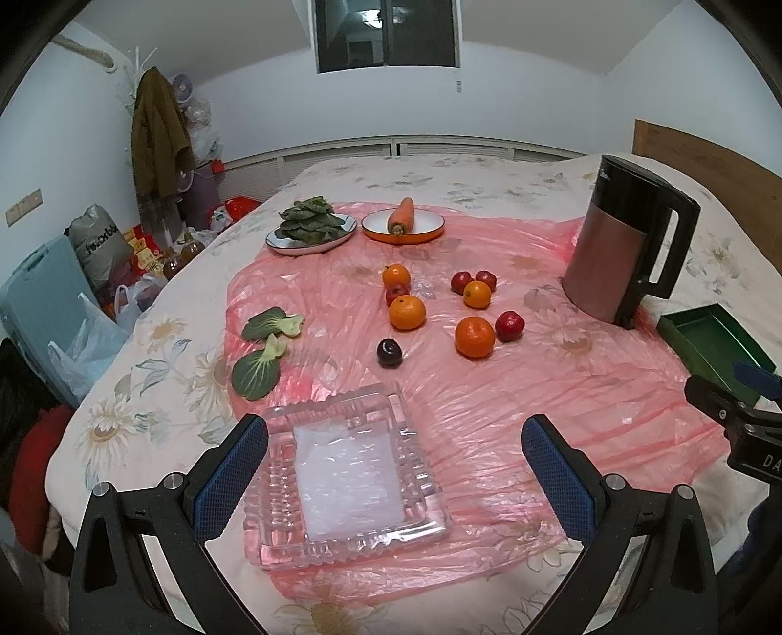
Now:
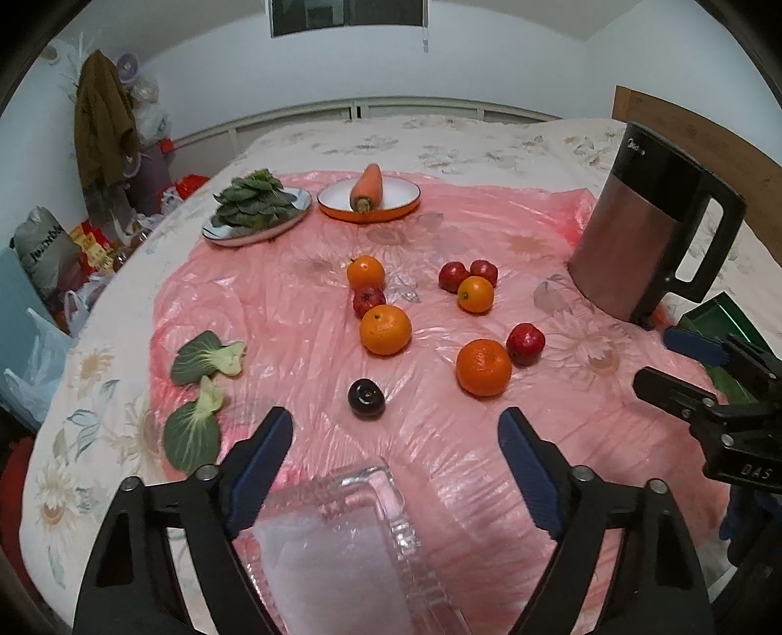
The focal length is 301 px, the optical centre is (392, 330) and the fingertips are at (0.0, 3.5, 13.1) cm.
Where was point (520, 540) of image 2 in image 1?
[491, 447]
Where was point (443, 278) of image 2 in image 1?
[453, 283]
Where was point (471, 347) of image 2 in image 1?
[465, 321]
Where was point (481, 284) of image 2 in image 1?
[481, 286]
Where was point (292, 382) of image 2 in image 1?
[337, 341]
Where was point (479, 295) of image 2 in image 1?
[479, 294]
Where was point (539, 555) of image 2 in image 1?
[506, 460]
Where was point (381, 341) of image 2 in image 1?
[403, 318]
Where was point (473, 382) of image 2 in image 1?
[465, 345]
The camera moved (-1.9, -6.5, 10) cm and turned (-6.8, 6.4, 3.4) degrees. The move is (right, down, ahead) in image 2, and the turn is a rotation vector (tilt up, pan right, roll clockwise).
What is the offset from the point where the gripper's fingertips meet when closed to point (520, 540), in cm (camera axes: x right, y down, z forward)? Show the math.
In image 1: (491, 447)
Lens distortion: too large to triangulate
Depth ~ 14.4 cm
Right of the camera ~ 8.1 cm
Down from the camera ~ 13.4 cm
Offset = (right, down, depth) - fingertips = (8.1, 13.4, 14.4) - (0.0, 3.5, 13.1) = (8.1, 9.9, 1.3) cm
Would closing now pinch that exact spot? no
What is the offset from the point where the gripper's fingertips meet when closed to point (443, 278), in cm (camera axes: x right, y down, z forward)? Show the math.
In image 1: (453, 283)
Lens distortion: small
Corrected for the turn = (453, 283) rotated by (6.8, -6.4, -3.4) degrees = (416, 244)
Shift in y = 244 - 278 = -34 px
Pixels from centre = 244 - 330 = -86 px
Depth = (focal length * move down - pixels from centre * move ahead) / shift = (301 * (-6.5) - (-86) * 10) / (-34) = (-1956.5 - (-860)) / (-34) = -1096.5 / (-34) = 32.2 cm
Right of the camera = (x - centre x) * depth / focal length = (443 - 392) * 32.2 / 301 = 5.5 cm
Down from the camera = (y - centre y) * depth / focal length = (278 - 330) * 32.2 / 301 = -5.6 cm
Offset = (right, down, depth) - fingertips = (5.5, -5.6, 32.2) - (0.0, 3.5, 13.1) = (5.5, -9.1, 19.1) cm
Would closing now pinch that exact spot? no
